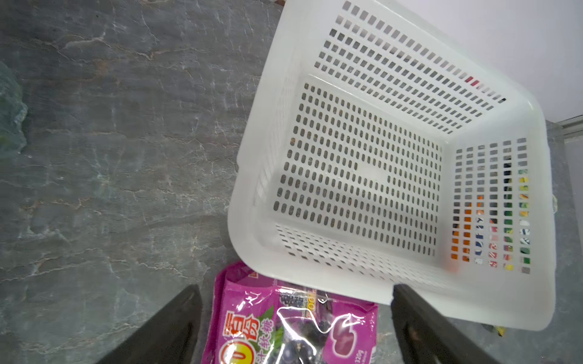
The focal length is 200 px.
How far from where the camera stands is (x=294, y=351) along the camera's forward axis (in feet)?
0.55

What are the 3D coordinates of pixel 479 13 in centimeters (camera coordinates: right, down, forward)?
(26.9, -22.4, 29.5)

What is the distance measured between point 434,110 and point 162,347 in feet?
1.23

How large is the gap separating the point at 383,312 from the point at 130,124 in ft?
1.21

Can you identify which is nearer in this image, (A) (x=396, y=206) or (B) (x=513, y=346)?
(A) (x=396, y=206)

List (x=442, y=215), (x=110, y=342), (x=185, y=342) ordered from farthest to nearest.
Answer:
(x=442, y=215) > (x=110, y=342) > (x=185, y=342)

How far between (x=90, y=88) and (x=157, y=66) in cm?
6.7

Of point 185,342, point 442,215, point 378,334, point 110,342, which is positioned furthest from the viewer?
point 442,215

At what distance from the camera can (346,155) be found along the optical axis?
0.937 feet

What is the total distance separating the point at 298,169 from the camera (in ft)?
0.86

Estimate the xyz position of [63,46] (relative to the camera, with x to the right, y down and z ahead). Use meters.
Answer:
(-0.235, -0.126, 0.209)

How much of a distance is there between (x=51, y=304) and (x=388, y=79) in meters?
0.42

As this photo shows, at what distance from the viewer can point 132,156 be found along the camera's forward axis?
212 millimetres

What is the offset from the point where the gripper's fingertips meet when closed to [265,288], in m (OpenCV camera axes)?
(-0.023, 0.033, 0.072)

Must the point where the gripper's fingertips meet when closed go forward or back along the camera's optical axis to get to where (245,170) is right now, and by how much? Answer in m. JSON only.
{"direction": "forward", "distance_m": 0.046}

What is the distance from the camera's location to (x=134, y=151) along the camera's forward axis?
21.3 centimetres

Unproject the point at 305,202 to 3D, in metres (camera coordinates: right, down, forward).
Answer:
(0.014, 0.027, 0.256)

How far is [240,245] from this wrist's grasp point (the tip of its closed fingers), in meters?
0.05

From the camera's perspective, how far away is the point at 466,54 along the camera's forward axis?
23.4 centimetres

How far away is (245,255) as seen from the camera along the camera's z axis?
0.427 ft

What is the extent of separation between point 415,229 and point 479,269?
0.09m

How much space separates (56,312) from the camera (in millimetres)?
177

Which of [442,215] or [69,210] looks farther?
[442,215]

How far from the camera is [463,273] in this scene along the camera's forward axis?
0.28 m

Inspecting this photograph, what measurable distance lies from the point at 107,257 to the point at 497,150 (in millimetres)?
482

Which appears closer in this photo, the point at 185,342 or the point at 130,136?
the point at 185,342

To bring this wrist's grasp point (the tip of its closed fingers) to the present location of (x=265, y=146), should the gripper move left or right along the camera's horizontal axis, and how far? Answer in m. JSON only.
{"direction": "left", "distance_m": 0.021}
